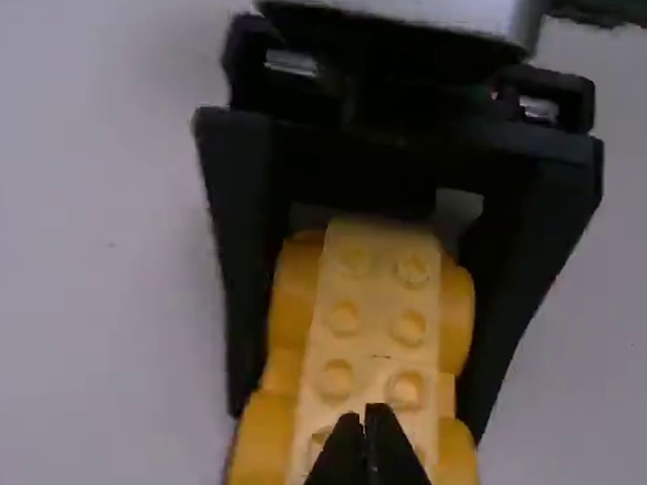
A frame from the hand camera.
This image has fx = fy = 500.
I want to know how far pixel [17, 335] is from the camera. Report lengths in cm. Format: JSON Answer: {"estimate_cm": 15.8}
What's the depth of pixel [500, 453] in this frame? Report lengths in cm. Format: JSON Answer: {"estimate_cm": 14.6}
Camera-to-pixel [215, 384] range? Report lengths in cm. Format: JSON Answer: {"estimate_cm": 15.3}
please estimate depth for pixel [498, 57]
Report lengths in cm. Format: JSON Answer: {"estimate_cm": 8.2}
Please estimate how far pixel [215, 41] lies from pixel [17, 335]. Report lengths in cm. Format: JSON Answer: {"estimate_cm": 16.3}
